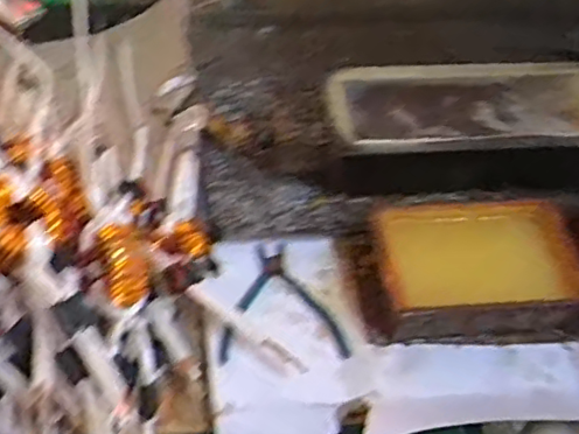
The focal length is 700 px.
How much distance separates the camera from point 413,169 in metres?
0.81

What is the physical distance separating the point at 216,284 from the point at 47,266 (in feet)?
0.58

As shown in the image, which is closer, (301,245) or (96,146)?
(96,146)

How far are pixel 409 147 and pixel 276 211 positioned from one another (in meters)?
0.17

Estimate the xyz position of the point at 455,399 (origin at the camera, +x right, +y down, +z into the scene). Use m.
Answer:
(0.159, 0.175, 0.671)

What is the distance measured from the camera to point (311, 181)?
823mm

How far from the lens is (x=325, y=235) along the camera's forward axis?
77.9cm

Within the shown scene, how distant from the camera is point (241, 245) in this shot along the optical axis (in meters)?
0.75

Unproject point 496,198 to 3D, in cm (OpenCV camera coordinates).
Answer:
(23.6, -2.1, 79.9)

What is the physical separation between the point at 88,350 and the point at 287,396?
202mm

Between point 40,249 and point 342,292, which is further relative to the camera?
point 342,292

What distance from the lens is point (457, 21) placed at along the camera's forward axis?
114.4cm

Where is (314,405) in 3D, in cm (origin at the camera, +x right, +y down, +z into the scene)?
(2.4, 18.0, 66.4)

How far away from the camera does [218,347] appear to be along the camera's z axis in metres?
0.67

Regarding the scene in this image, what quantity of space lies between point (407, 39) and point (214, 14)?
0.36 meters

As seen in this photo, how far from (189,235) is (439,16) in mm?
647

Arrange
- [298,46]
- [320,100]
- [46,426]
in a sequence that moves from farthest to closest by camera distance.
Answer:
[298,46] > [320,100] > [46,426]

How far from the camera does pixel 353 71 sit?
2.828 feet

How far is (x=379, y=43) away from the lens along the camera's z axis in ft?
4.28

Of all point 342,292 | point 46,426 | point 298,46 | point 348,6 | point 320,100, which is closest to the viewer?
point 46,426

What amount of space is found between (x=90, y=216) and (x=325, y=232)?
0.846ft

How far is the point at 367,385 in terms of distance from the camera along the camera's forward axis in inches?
26.50

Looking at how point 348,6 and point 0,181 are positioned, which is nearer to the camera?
point 0,181
